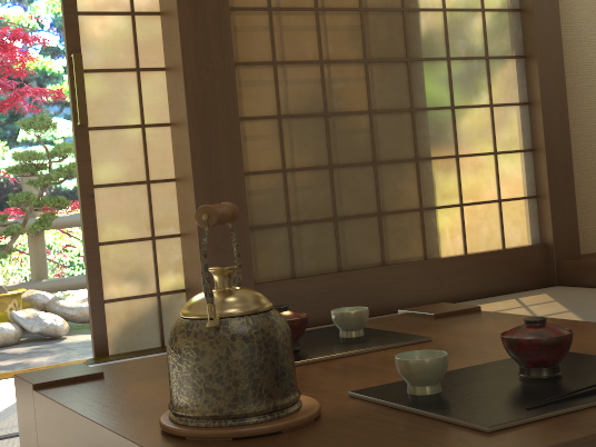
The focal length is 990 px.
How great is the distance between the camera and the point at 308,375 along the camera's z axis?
1.62 metres

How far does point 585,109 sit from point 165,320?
8.77 ft

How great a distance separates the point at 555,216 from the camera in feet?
17.4

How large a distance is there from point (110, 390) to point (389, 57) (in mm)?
3523

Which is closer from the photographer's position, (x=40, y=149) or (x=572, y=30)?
(x=572, y=30)

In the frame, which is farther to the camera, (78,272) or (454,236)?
(78,272)

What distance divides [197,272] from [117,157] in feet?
2.02

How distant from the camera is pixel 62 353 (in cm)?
507

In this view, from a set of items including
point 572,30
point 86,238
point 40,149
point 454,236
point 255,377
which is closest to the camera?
point 255,377

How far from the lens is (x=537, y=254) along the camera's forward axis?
17.3 ft

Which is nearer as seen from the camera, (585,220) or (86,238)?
(86,238)

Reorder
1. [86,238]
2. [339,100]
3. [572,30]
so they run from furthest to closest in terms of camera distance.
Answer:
[572,30] → [339,100] → [86,238]

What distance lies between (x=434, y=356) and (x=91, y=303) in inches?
117

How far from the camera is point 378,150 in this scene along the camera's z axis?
4838mm

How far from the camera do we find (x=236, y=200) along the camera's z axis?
4338 mm

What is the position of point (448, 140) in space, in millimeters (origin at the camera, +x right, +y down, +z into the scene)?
(765, -423, 5058)

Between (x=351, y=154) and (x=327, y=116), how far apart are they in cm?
22

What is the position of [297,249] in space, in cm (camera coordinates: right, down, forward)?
(0, 12, 460)

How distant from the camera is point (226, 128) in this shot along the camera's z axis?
4.32 meters

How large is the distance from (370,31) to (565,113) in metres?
1.24

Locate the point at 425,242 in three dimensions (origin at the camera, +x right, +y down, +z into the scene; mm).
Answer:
(633, 96, 4967)

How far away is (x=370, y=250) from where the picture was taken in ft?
15.8

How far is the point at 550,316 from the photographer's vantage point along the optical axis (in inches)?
167
